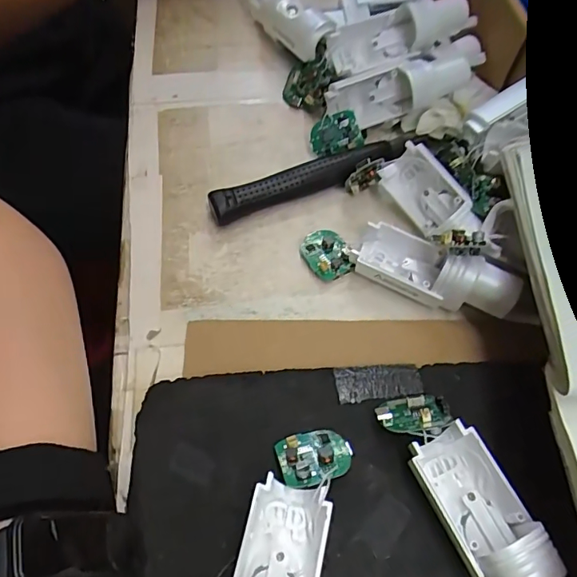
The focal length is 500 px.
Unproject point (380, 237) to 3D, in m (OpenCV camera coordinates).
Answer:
(0.057, -0.031, 0.308)

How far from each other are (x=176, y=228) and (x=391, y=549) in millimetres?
218

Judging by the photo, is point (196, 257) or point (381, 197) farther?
point (381, 197)

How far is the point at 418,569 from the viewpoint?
0.225 meters

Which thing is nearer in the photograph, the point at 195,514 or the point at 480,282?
the point at 195,514

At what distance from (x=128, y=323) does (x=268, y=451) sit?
11.2 cm

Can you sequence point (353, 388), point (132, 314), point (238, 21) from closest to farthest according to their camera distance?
point (353, 388), point (132, 314), point (238, 21)

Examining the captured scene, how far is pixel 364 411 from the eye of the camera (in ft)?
0.851

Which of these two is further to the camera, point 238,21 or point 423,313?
point 238,21

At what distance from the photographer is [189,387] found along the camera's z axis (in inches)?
10.31

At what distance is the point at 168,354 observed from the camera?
0.280 meters

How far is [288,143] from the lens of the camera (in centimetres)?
36.0

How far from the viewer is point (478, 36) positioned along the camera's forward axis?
1.204 ft

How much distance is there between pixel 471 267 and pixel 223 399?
0.150 m

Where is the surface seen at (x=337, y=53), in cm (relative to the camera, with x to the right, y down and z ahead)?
(3.5, -16.6, 35.3)

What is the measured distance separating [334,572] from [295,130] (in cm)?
28.3

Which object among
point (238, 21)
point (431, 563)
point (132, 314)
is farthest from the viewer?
point (238, 21)

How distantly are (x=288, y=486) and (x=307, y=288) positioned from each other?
11.7 cm

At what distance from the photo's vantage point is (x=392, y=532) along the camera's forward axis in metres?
0.232

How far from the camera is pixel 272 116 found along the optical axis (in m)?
0.374

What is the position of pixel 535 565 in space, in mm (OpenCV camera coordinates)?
(95, 107, 192)

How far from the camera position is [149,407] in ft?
0.838

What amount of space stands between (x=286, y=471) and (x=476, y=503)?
0.283 feet
